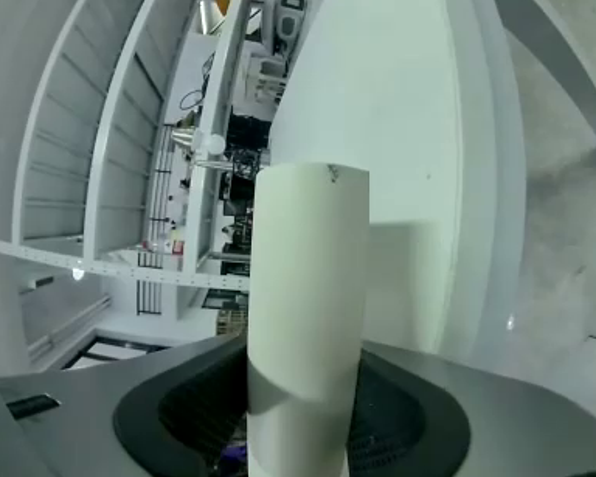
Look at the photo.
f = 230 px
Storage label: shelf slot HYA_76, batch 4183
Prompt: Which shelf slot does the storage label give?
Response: The label gives shelf slot HYA_76.

Prompt: Estimate the distance from the camera to the white roll at (x=308, y=271). Roughly is fine.
Response: around 8 centimetres

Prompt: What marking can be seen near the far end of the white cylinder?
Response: There is a small dark smudge or mark near its far end.

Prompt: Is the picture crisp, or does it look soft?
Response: The picture looks rather soft, with little fine detail in the background.

Prompt: Distance from camera to the spot at pixel (x=253, y=328): does it exceed 4.5 centimetres? Reply YES or NO.
Response: YES

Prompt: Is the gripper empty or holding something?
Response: Holding something

Prompt: From the camera's point of view, is the spot at pixel (x=360, y=373) or the spot at pixel (x=132, y=227) farther away?
Response: the spot at pixel (x=132, y=227)

